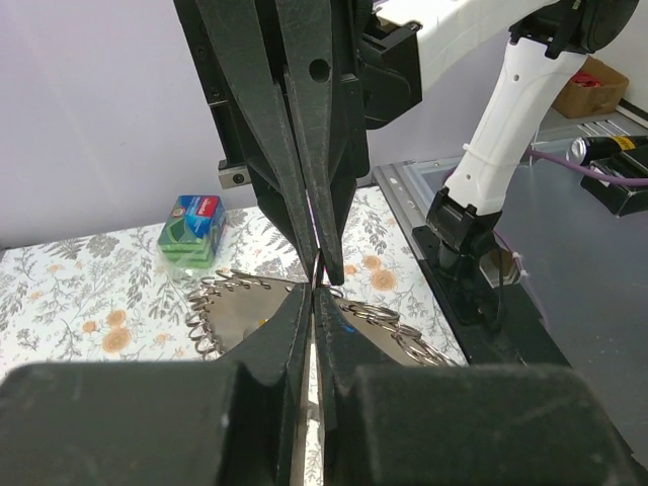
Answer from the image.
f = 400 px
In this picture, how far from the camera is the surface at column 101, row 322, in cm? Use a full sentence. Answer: The distance between the lens and the surface at column 101, row 322 is 59.5 centimeters.
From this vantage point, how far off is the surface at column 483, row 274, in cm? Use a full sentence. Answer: Along the camera's viewing axis, the surface at column 483, row 274 is 60.1 centimeters out.
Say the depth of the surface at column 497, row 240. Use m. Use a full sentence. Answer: The depth of the surface at column 497, row 240 is 0.663 meters.
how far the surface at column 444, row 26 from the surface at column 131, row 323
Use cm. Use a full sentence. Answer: In the real scene, the surface at column 444, row 26 and the surface at column 131, row 323 are separated by 55.2 centimeters, point to point.
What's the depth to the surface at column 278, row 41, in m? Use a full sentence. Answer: The surface at column 278, row 41 is at a depth of 0.155 meters.
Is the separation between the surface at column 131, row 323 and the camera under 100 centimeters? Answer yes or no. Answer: yes
